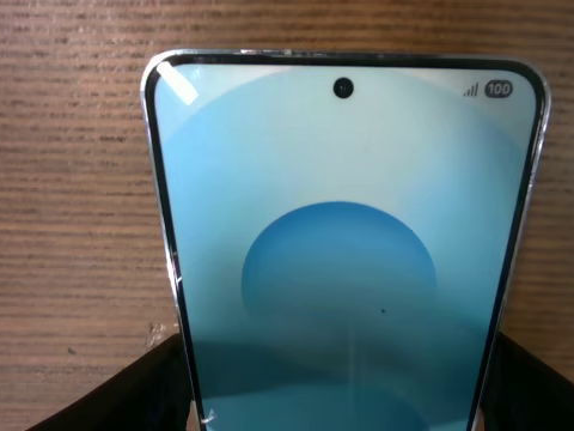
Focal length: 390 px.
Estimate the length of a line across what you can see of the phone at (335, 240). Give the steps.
Actual span: about 7.2 cm
Edge pixels: (165, 239), (516, 243)
Apparent span = sqrt((516 - 165)^2 + (243 - 239)^2) = 351 px
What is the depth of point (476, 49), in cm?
7.3
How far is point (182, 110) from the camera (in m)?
0.069
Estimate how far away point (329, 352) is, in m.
0.088
